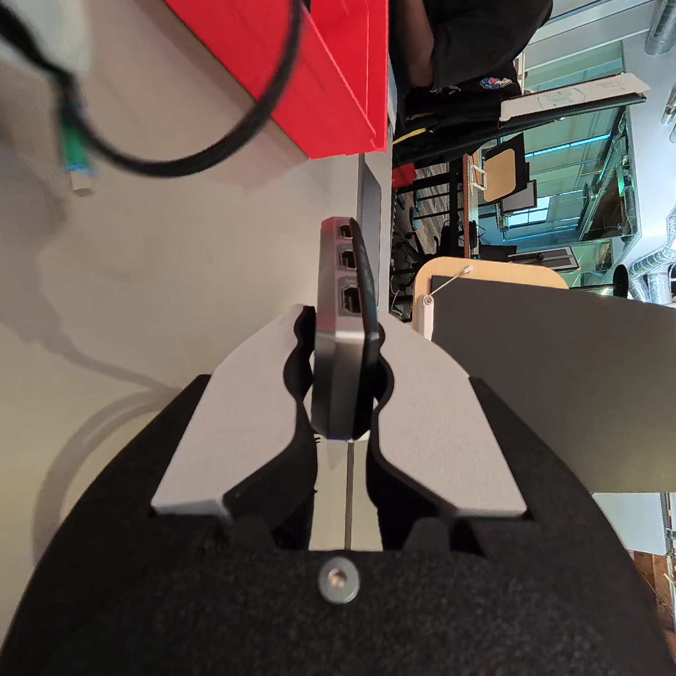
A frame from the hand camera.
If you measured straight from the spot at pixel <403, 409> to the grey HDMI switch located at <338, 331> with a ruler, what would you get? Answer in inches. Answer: 1.0 inches
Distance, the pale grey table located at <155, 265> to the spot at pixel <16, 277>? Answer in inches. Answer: 3.3 inches
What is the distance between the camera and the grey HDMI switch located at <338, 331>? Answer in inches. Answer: 3.5 inches
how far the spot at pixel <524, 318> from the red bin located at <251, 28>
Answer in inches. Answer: 18.0 inches
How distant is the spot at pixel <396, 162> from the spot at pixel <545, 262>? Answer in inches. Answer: 43.4 inches
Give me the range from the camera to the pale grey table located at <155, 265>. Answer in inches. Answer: 10.2 inches
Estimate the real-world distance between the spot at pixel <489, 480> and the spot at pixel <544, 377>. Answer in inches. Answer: 19.4 inches
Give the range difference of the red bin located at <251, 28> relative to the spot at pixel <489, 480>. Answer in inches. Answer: 8.5 inches
